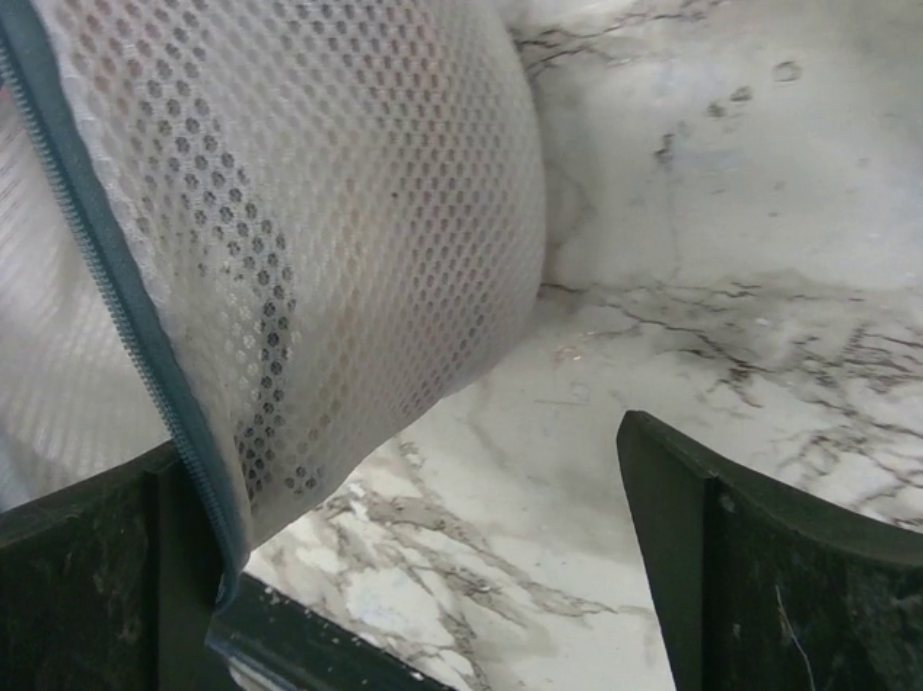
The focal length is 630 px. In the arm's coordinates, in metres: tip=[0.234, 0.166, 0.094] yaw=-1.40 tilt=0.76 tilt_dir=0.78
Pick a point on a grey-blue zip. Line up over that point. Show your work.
Grey-blue zip: pixel (19, 21)
Going straight down, the gripper lands at: (549, 340)
Error right in the picture ≈ -0.024 m
Error up in the picture ≈ 0.077 m
Picture right, in the arm's axes = (cos(yaw), sin(yaw)) = (cos(-1.40), sin(-1.40)) = (0.170, -0.985)
Picture up, in the arm's axes = (-sin(yaw), cos(yaw)) = (0.985, 0.170)
Move = error right × picture right + error up × picture up = -0.024 × (0.170, -0.985) + 0.077 × (0.985, 0.170) = (0.072, 0.037) m
Goal = tip + move = (0.234, 0.166) + (0.072, 0.037) = (0.306, 0.203) m
Length of the move = √(0.072² + 0.037²) = 0.081 m
Lined up to begin with (within 0.02 m)? 0.081 ≥ 0.02, so no
